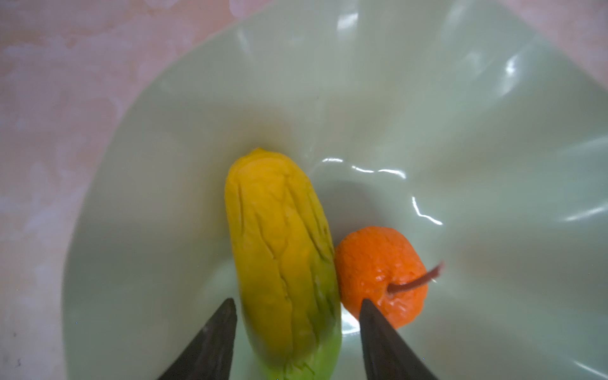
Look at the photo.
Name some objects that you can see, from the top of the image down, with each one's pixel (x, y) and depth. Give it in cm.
yellow green corn toy: [282, 247], 8.5 cm
orange pumpkin: [379, 265], 10.0 cm

